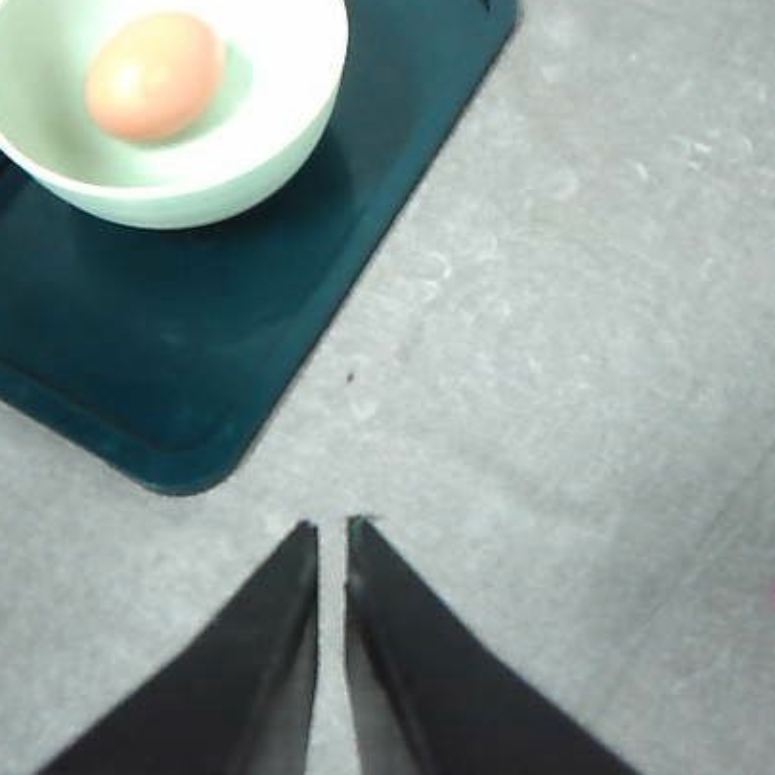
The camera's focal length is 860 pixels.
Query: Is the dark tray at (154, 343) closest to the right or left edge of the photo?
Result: left
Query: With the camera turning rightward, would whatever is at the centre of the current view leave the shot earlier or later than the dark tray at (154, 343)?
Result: later
